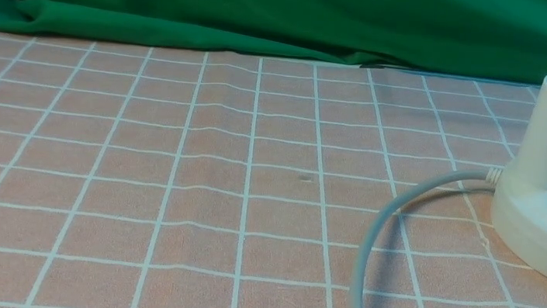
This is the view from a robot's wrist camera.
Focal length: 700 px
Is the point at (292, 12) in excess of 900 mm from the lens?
No
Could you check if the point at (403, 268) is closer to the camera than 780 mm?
Yes
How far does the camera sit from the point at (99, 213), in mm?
Maybe 392 mm.
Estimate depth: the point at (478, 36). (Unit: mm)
It's roughly 632 mm from the lens.
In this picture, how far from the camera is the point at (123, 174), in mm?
The camera is 431 mm from the point at (123, 174).
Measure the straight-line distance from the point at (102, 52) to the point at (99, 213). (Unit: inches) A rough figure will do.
roughly 10 in
